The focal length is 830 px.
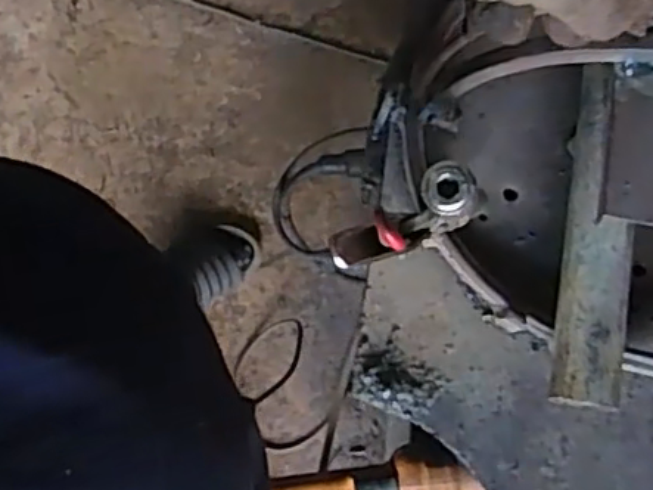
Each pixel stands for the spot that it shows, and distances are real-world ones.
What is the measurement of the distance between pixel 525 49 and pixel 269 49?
1.03 meters

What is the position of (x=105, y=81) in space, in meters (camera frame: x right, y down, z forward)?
(-0.355, -0.261, 1.340)

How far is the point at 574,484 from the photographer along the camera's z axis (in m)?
0.41

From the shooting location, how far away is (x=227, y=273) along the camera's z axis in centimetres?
122.8

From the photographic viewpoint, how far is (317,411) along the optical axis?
1.22m

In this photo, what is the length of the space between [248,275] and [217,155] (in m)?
0.20

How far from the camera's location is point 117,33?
1350 millimetres

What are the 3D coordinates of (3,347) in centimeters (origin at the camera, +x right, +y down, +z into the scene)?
(-9.1, 2.9, 23.4)

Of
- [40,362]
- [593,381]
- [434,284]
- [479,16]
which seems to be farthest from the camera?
[434,284]

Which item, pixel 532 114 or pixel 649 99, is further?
pixel 532 114

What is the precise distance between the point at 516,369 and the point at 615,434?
2.32 inches

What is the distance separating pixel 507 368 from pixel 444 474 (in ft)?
0.87

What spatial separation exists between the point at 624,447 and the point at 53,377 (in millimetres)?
296

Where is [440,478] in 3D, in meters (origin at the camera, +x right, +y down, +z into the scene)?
(0.090, 0.185, 0.660)

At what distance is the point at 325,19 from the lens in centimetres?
137.4

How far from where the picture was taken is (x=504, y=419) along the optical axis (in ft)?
1.37

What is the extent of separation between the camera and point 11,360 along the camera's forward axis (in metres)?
0.23

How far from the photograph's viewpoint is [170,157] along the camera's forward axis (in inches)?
51.41

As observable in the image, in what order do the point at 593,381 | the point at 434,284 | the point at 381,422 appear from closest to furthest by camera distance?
the point at 593,381, the point at 434,284, the point at 381,422

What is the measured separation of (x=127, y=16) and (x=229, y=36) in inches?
6.64

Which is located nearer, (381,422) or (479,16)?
(479,16)

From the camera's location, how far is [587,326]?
38.7cm

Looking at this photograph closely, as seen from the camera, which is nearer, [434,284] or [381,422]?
[434,284]
